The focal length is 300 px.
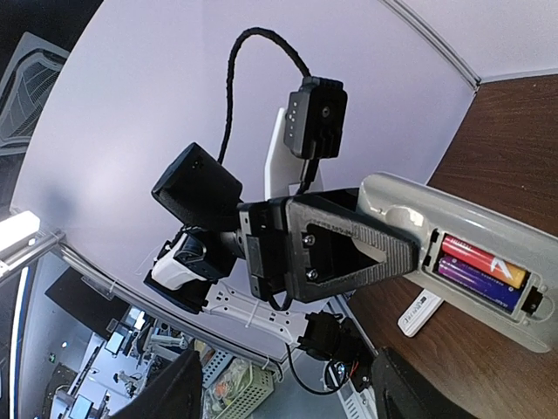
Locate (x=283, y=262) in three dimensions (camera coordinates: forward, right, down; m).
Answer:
(0.186, 0.000, 0.035)

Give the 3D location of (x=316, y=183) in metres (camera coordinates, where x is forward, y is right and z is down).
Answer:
(0.216, 0.024, -0.017)

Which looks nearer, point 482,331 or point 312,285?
point 312,285

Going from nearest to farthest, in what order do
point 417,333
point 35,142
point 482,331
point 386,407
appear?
1. point 386,407
2. point 482,331
3. point 417,333
4. point 35,142

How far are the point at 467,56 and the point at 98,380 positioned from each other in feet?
14.455

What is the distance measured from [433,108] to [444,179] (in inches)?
8.54

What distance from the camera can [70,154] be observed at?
1.941 ft

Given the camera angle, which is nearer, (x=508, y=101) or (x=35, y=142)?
(x=508, y=101)

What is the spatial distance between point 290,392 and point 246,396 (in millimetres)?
142

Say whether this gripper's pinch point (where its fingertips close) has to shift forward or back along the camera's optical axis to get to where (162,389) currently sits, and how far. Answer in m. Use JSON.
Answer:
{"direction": "back", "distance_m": 0.028}

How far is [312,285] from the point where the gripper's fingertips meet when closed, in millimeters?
83

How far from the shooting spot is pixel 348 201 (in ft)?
0.614

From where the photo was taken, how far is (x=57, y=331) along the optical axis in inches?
125.12

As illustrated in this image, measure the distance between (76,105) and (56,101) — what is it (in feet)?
0.219

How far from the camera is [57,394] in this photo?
6.927 feet

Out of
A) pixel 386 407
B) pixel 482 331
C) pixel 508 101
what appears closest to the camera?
pixel 386 407

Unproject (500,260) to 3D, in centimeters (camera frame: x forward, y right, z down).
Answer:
(10.0, 9.2, 2.2)

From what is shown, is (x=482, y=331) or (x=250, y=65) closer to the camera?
(x=482, y=331)

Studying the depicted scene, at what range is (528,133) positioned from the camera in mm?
430

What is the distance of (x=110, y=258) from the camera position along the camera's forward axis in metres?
0.663

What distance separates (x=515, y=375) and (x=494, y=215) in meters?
0.344

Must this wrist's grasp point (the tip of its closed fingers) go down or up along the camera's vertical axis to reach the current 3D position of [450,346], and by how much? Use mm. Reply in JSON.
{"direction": "down", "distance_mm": 169}

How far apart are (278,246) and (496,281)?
0.127 m

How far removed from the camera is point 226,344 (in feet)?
2.472

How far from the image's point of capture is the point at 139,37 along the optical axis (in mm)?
561

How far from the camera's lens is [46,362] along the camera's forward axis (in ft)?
9.094

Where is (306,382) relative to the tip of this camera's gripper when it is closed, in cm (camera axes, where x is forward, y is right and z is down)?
(55.7, 5.6, 38.2)
